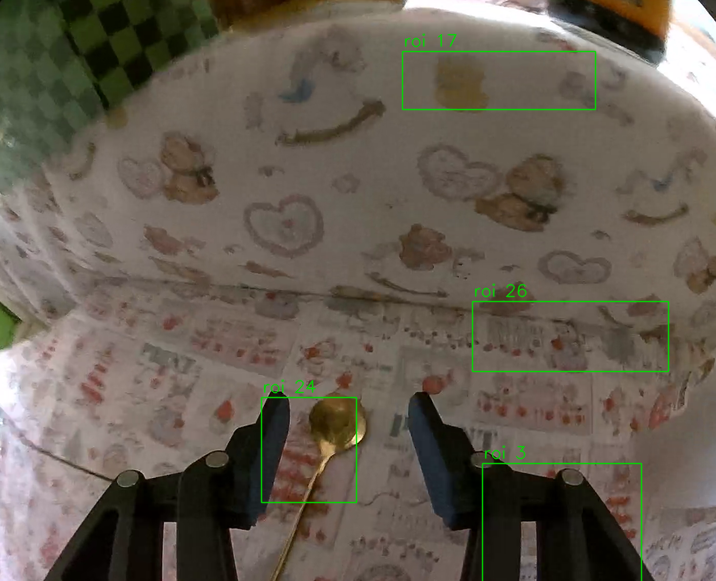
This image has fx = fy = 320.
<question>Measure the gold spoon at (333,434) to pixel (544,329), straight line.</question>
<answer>It comes to 0.130 m.</answer>
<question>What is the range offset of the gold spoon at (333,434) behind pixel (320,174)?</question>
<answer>Depth difference is 0.026 m.</answer>
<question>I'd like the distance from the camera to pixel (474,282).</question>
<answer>The camera is 0.145 m from pixel (474,282).</answer>
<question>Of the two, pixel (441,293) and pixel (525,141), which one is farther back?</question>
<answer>Pixel (441,293), by depth.</answer>
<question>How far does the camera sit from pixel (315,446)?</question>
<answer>0.138 m, roughly.</answer>
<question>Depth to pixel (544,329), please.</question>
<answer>Maybe 0.159 m.</answer>
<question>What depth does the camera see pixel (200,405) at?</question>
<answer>The depth is 0.156 m.</answer>
